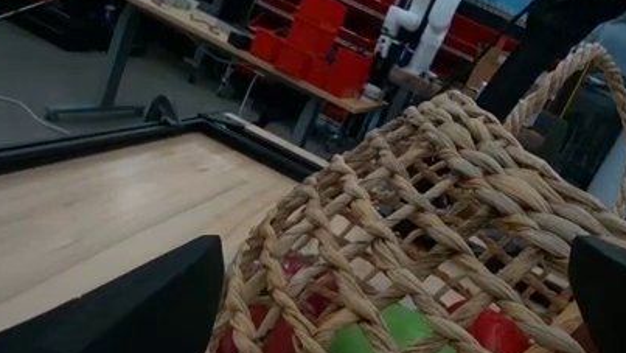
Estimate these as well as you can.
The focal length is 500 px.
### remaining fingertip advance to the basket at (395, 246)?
5.2 centimeters.

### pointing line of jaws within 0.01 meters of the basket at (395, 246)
no

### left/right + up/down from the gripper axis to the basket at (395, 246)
Right 0.1 centimeters, down 2.4 centimeters.

